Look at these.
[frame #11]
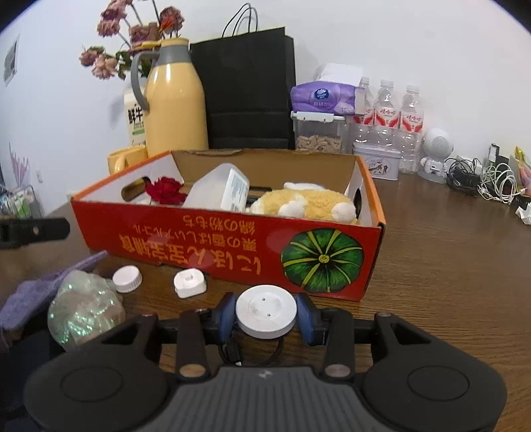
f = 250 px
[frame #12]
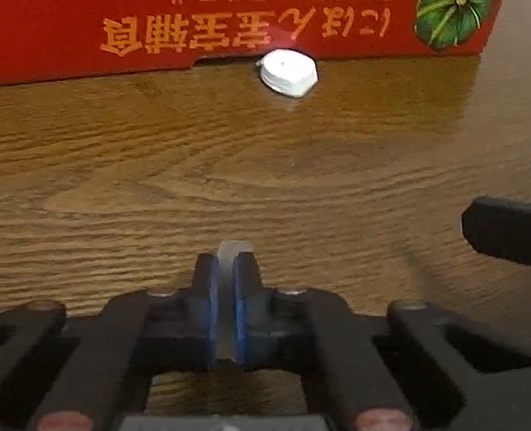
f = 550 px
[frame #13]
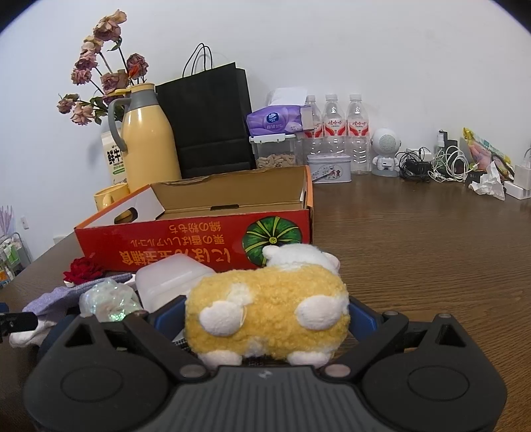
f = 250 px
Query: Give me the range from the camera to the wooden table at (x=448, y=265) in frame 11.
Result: Approximately 22.0 cm
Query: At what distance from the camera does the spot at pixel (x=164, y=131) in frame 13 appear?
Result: Approximately 50.3 cm
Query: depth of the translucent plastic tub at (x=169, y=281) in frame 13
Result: Approximately 18.1 cm
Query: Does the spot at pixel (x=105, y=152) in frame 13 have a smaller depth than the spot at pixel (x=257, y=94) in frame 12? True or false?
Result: False
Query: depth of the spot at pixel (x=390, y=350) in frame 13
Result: Approximately 6.9 cm
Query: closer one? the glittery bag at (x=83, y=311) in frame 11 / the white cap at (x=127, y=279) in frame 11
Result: The glittery bag
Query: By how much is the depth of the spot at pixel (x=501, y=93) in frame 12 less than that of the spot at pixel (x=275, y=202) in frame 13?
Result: 16.3 cm
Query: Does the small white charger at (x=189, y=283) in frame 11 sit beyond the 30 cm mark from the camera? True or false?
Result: False
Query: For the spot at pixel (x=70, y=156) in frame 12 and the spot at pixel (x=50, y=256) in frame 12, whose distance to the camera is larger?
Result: The spot at pixel (x=70, y=156) in frame 12
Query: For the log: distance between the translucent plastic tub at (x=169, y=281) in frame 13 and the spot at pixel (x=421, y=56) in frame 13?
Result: Approximately 83.9 cm
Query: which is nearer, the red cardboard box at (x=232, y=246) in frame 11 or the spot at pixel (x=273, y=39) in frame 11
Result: The red cardboard box at (x=232, y=246) in frame 11
